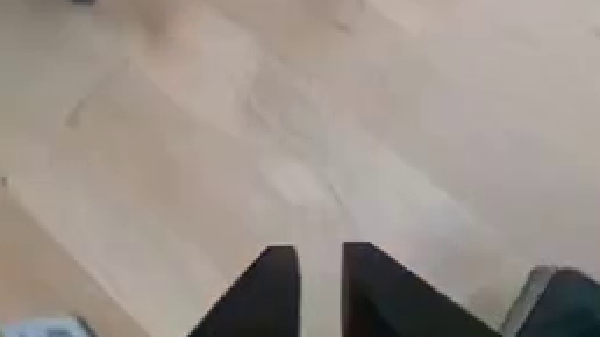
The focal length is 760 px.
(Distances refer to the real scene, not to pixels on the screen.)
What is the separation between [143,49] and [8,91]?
0.08m

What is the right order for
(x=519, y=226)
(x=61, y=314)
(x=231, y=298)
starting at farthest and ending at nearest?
1. (x=61, y=314)
2. (x=519, y=226)
3. (x=231, y=298)

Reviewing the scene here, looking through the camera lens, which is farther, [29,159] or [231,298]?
[29,159]

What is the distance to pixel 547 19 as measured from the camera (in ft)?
1.09

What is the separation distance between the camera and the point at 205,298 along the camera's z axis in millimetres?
351

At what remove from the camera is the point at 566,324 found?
23.7 cm

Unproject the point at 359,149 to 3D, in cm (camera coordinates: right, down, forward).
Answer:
(2.6, -0.9, 34.4)

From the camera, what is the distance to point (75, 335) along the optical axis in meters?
0.34

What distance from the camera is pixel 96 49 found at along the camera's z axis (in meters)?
0.38

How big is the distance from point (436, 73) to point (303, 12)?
69 mm

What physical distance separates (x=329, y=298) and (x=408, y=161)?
70mm

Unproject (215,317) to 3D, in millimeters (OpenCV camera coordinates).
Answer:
(-9, 16, 80)

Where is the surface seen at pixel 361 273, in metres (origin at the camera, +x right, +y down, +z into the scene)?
(0.007, 0.013, 0.094)

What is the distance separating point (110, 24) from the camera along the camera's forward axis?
378 millimetres

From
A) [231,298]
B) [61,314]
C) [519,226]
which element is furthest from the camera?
[61,314]

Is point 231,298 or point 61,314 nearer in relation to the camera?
point 231,298

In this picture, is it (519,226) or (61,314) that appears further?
(61,314)

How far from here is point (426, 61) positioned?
34.1cm

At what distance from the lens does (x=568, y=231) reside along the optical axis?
32.0 centimetres

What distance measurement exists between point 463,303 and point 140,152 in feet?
0.54

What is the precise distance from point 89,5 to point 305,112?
5.11 inches

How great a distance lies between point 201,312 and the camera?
35.1cm

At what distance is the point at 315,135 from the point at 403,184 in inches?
1.80
